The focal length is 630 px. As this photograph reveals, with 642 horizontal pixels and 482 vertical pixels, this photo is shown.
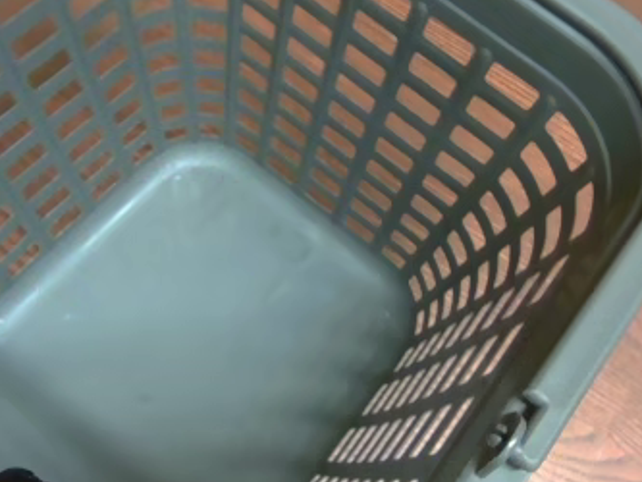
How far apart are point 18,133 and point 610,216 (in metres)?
0.33

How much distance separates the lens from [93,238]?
1.476 feet

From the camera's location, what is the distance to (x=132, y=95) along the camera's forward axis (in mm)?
407

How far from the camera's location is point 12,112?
13.14 inches

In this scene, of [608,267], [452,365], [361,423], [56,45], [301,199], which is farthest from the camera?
[301,199]

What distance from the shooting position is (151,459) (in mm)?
402

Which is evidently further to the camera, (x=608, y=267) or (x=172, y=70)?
(x=172, y=70)

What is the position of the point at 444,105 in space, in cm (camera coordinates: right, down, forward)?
(5.9, -6.4, 30.2)

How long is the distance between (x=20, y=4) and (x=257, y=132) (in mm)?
176

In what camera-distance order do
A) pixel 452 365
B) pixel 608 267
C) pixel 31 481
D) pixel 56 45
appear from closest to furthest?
pixel 31 481 < pixel 608 267 < pixel 452 365 < pixel 56 45

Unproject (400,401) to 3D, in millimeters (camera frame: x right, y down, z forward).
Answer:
(44, 89, 338)

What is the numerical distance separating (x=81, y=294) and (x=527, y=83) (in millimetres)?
319

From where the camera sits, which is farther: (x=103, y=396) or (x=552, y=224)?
(x=103, y=396)

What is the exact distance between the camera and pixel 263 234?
0.47m

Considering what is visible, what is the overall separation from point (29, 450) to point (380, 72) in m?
0.34

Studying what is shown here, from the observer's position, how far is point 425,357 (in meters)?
0.36

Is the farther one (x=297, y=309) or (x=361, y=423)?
(x=297, y=309)

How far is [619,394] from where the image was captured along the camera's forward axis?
0.48 m

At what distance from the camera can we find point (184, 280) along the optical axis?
44.9cm

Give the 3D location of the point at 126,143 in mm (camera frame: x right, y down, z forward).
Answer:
(-131, -65, 435)

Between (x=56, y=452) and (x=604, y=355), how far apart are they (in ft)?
1.14

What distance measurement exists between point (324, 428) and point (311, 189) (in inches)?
6.64

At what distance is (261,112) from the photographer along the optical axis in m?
0.43
